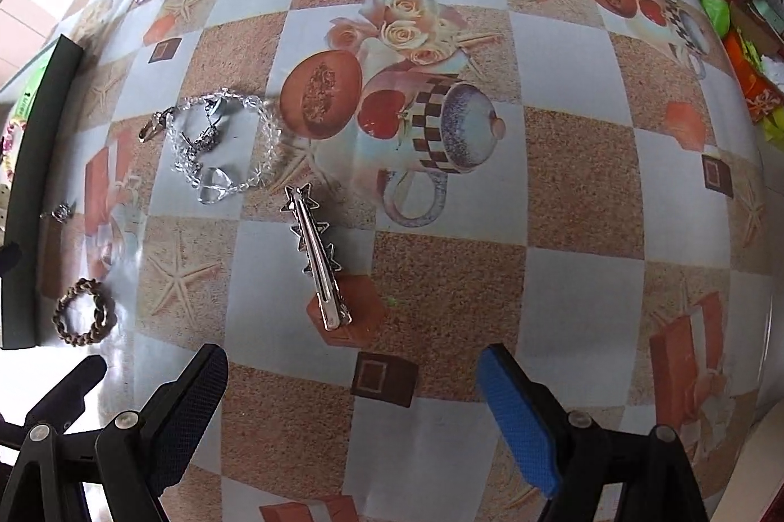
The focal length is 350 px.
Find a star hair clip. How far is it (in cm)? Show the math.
Location: (317, 252)
Edge pixels: (293, 186), (343, 324)
Size in the image = sqrt((343 - 293)**2 + (324 - 186)**2) = 147 px
True size ~ 6.0 cm
Distance = focal length * true size / size in the image = 350 * 6.0 / 147 = 14.3 cm
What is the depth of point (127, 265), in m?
0.166
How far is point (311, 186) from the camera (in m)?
0.148
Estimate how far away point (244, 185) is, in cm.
15.0
